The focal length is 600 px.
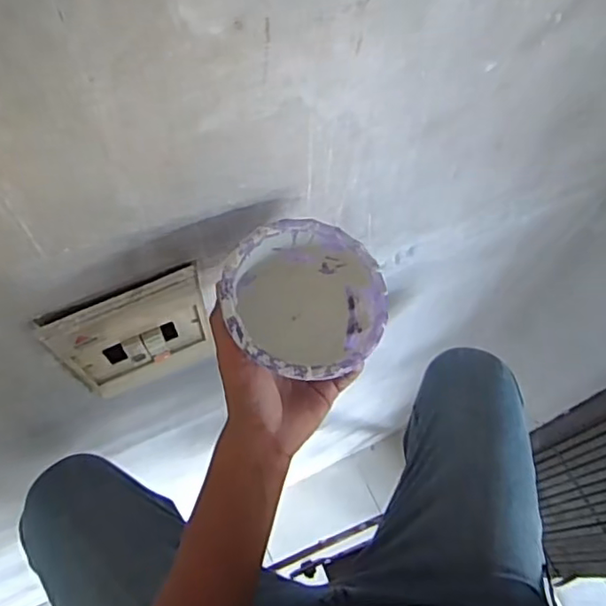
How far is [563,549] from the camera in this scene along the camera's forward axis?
1446 millimetres

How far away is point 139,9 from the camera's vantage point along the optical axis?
296 mm

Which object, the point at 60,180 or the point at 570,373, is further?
the point at 570,373

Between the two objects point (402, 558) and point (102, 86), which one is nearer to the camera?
point (102, 86)

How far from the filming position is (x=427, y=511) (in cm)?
65.8

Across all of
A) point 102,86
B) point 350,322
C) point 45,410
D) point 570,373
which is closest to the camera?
point 102,86

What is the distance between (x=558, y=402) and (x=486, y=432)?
649mm

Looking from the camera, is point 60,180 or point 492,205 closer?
point 60,180

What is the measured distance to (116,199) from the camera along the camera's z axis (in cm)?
41.2

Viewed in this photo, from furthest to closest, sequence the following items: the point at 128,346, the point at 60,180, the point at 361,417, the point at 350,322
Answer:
1. the point at 361,417
2. the point at 128,346
3. the point at 350,322
4. the point at 60,180

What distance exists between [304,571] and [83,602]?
249 mm

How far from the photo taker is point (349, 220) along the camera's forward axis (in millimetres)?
594

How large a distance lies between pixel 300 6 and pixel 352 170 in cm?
19.0

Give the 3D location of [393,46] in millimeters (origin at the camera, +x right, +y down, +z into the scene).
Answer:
(61, -171, 402)

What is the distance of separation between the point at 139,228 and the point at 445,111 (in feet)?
0.87

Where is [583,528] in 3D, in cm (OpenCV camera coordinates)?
(61.5, 49.4, 132.2)

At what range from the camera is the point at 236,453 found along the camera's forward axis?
462mm

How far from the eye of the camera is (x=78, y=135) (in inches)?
13.73

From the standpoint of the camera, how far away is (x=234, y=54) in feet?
1.13

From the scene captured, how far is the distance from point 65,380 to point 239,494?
0.27 m

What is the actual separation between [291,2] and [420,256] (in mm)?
473

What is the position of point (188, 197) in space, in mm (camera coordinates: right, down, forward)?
(-85, -79, 448)

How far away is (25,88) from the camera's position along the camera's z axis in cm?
30.5
